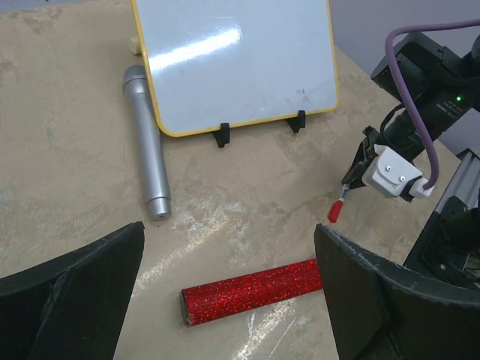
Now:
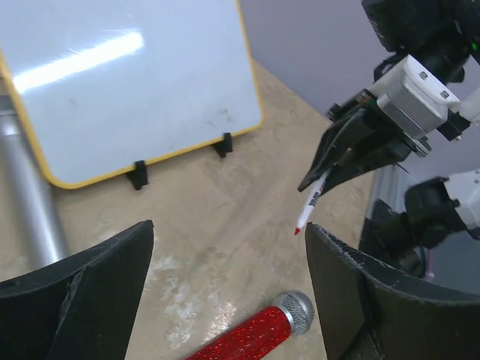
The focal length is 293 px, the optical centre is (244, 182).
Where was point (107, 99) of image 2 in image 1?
[207, 71]
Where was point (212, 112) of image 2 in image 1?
[290, 91]
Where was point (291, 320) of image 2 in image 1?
hidden
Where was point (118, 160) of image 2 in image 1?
[209, 120]
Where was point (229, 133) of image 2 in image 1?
[303, 111]
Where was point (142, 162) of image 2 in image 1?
[227, 124]
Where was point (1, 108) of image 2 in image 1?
[135, 73]
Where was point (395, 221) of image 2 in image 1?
[465, 216]
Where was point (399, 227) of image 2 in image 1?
[468, 222]
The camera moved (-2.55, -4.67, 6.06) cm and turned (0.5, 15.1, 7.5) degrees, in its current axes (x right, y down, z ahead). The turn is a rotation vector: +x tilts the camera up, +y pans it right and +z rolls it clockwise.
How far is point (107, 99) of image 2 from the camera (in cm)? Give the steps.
Match in image 1: (207, 71)
Lens distortion: small
Corrected for the turn = (207, 71) rotated by (-0.5, -15.1, -7.5) degrees = (109, 77)
Shift in y = 77 − 99 = -22 px
Pixels from centre = 77 − 182 = -105 px
Depth = (focal length × move down − pixels from centre × move ahead) / shift = (293 × (-4.67) − (-105) × 6.06) / (-22) = (-1368.31 − (-636.3)) / (-22) = -732.01 / (-22) = 33.3 cm
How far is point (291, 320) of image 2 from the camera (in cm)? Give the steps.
Match in image 1: hidden, so can't triangulate
Depth ≈ 32.3 cm
